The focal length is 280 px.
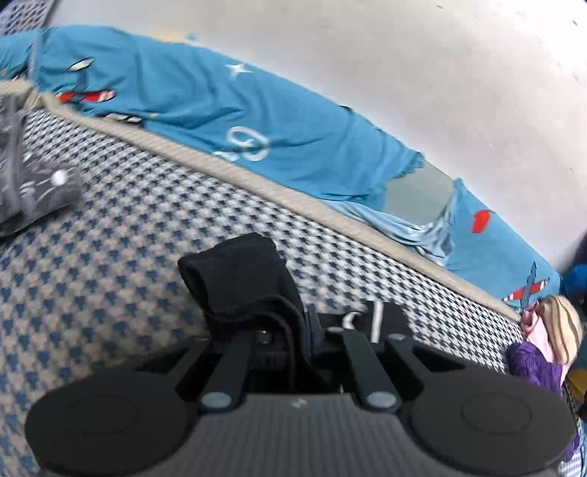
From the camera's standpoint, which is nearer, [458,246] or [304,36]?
[304,36]

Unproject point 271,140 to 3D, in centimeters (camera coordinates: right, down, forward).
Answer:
(-3.7, -16.1, 43.8)

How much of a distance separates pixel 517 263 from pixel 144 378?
765 millimetres

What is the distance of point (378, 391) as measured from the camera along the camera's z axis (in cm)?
6.1

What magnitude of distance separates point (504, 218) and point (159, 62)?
0.821 metres

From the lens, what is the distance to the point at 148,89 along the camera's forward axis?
1.288ft

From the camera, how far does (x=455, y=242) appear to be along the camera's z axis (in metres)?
0.505

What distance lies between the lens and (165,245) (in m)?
0.293

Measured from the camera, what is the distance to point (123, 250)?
26.2 cm

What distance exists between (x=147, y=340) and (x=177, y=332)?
0.100 ft

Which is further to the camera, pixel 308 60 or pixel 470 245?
pixel 470 245

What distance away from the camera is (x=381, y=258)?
0.458m

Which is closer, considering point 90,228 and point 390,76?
point 90,228

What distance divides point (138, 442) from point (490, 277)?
0.706 metres

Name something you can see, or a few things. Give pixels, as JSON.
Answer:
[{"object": "grey doodle-print folded cloth", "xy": [26, 181]}, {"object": "black garment", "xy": [237, 278]}, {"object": "purple dress", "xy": [531, 363]}]

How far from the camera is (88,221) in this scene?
0.262 metres

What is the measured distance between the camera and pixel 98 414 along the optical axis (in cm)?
4.5

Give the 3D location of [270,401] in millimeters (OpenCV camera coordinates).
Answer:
(-6, 39, 59)
